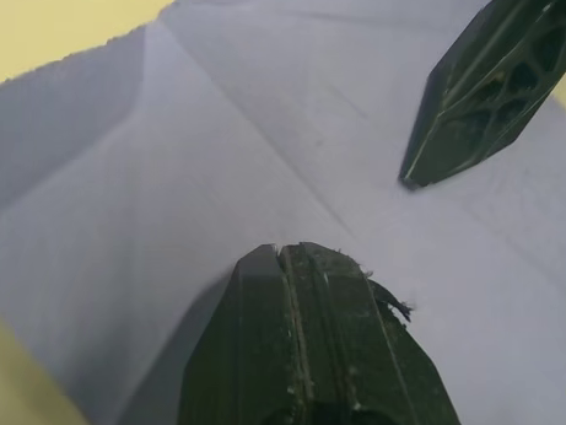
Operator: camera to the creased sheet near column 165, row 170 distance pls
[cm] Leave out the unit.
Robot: 10.5
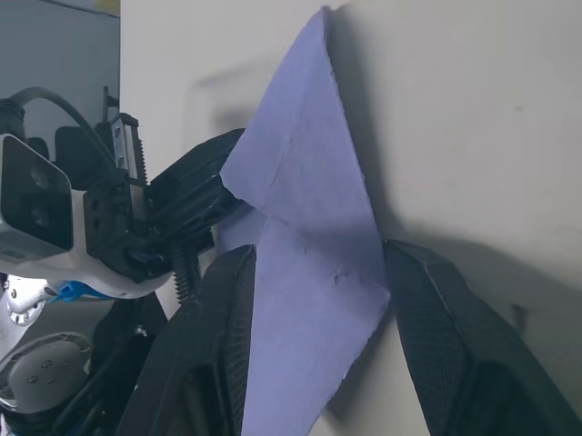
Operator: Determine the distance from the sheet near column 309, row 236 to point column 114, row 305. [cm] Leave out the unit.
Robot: 22.9
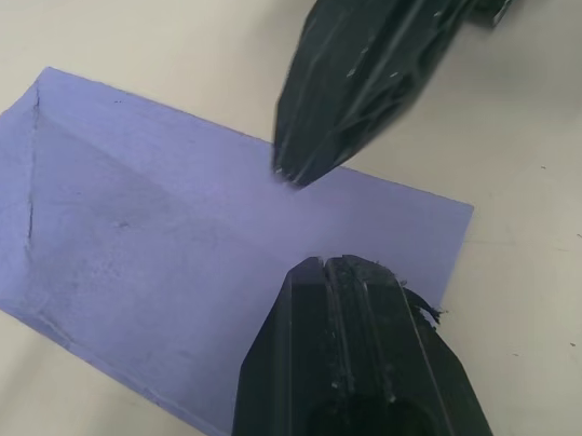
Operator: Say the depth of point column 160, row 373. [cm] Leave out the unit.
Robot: 9.4
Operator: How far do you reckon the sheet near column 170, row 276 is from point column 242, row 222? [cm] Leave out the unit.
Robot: 2.3
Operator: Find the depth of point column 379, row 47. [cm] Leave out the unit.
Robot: 8.4
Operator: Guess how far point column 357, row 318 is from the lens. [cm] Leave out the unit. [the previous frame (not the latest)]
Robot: 10.7
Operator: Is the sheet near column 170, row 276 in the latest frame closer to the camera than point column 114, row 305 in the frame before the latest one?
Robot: Yes
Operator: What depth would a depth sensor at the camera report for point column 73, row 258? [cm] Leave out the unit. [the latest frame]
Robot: 11.5
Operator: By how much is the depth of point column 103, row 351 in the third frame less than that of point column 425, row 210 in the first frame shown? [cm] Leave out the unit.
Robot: 2.0
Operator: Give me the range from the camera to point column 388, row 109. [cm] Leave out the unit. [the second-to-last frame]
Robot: 10.9
